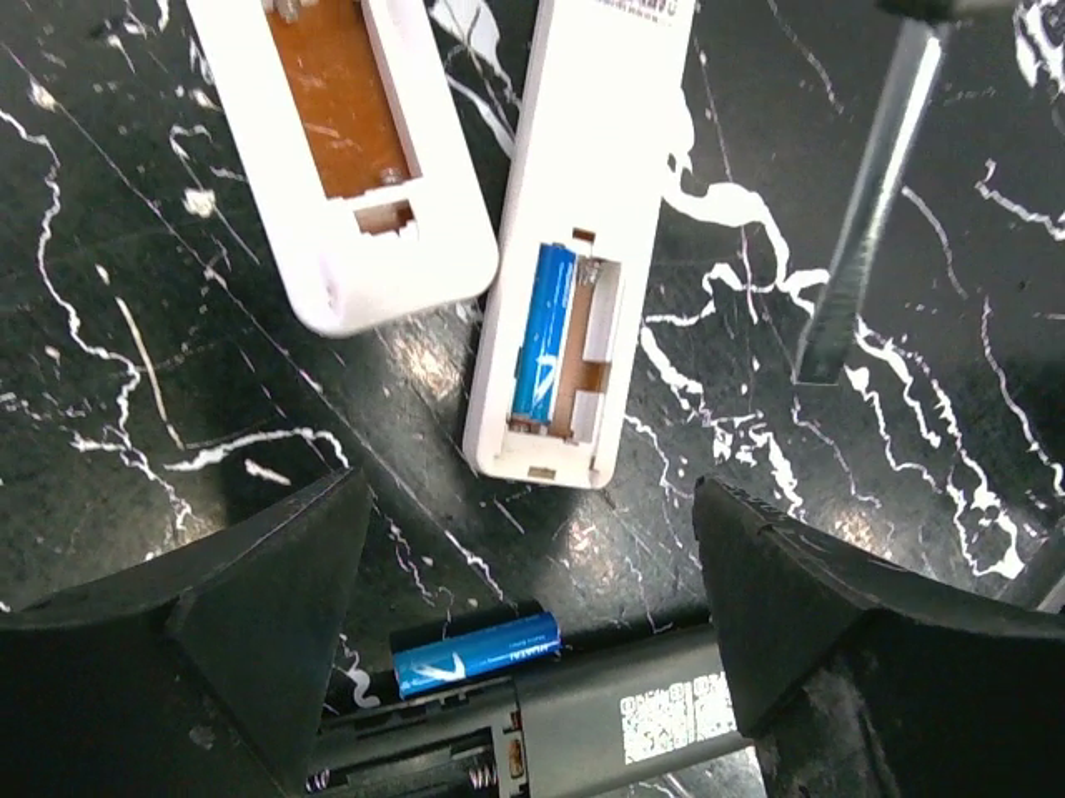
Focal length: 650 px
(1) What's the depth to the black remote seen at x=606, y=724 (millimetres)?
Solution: Looks like 169 mm.
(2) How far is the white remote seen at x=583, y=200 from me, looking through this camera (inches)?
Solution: The white remote seen at x=583, y=200 sits about 6.1 in away.
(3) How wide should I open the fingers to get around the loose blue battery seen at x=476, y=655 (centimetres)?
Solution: Around 1.0 cm across.
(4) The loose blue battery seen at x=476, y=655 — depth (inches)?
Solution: 6.5 in or so.
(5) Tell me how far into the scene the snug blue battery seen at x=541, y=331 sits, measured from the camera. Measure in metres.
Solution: I'd say 0.161 m.
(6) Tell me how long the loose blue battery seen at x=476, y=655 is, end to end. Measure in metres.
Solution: Best guess, 0.042 m.
